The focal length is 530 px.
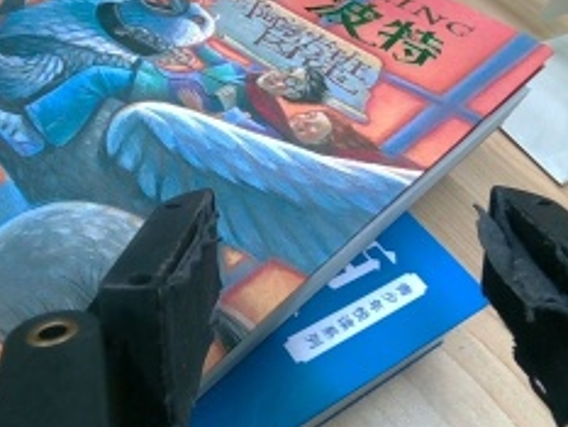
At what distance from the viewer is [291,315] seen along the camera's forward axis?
142 mm

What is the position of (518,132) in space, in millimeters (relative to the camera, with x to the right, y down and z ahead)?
(118, -40, 259)

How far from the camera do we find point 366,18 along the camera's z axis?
0.195 metres

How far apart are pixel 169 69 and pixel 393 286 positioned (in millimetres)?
96

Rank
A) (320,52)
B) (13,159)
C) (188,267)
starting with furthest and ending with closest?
(320,52) > (13,159) > (188,267)

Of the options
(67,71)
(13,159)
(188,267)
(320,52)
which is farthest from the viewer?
(320,52)

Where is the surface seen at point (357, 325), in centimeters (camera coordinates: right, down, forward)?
(2.0, 3.0, 14.4)

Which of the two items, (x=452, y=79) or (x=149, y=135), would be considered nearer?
(x=149, y=135)

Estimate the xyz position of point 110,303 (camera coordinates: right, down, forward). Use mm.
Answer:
(-22, 11, 69)

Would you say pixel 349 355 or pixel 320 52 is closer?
pixel 349 355

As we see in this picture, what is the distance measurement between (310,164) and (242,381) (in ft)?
0.194

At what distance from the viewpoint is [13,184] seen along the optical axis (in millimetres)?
132

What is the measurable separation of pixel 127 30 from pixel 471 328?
15.8 cm

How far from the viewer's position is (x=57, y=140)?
0.466ft

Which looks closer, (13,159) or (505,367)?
(13,159)

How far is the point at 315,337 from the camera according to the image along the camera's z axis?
0.140 metres

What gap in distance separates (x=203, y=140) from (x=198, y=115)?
0.39 inches

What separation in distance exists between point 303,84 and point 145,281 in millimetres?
112

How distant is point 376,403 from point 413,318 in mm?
38

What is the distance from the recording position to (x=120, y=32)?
173 mm

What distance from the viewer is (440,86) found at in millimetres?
170

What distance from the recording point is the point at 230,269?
0.125m

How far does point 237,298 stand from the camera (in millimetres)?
120
